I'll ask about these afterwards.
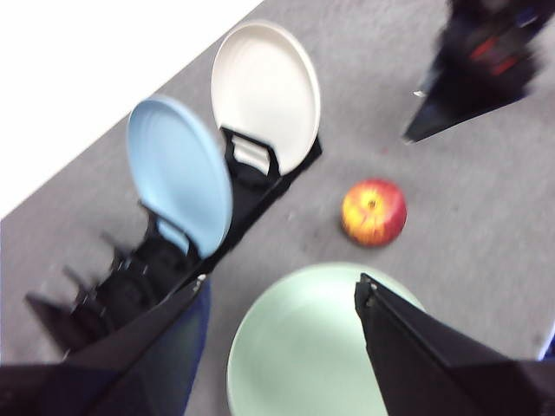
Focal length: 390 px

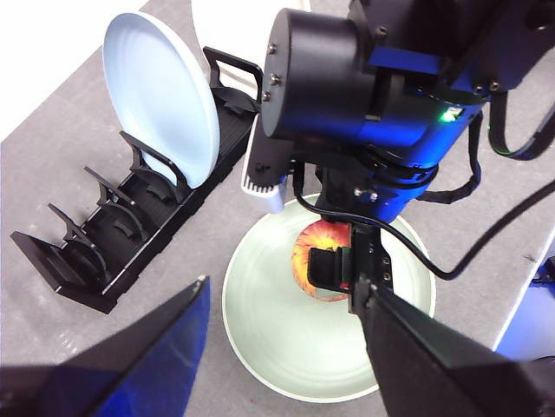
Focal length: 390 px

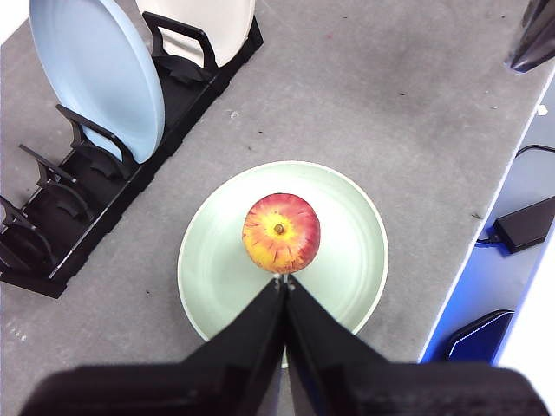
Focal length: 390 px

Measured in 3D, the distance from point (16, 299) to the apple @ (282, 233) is 32.9 cm.
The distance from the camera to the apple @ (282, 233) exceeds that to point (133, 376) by 27.6 cm.
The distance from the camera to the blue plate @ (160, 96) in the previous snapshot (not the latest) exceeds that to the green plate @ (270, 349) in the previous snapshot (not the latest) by 9.6 cm.
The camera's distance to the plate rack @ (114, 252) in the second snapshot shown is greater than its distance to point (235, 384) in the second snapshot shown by 10.5 cm.
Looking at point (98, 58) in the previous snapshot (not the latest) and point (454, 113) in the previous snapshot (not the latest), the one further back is point (98, 58) in the previous snapshot (not the latest).
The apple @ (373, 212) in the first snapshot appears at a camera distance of 42.1 cm.
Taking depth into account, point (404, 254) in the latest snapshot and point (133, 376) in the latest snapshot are 34.4 cm apart.
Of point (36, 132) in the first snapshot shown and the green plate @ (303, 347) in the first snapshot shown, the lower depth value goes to the green plate @ (303, 347) in the first snapshot shown.
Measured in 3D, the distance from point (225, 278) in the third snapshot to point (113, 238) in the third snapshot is 15.3 cm.
